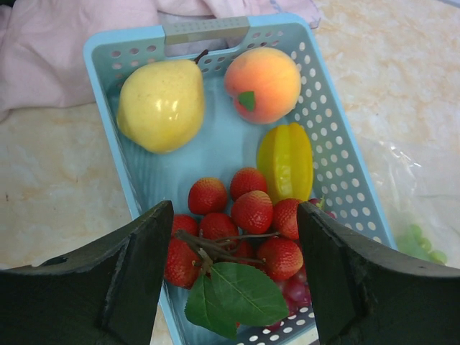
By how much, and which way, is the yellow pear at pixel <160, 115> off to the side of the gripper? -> Close to 6.2 centimetres to the left.
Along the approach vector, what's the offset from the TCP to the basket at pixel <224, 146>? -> 14.1 centimetres from the fingertips.
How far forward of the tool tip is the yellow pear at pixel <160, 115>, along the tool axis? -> Around 10.2 centimetres forward.
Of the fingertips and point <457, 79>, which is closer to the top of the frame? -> Point <457, 79> is closer to the top edge than the fingertips.
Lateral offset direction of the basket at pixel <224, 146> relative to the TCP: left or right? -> Left, as far as I can tell.
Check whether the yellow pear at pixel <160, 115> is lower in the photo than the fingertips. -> No.
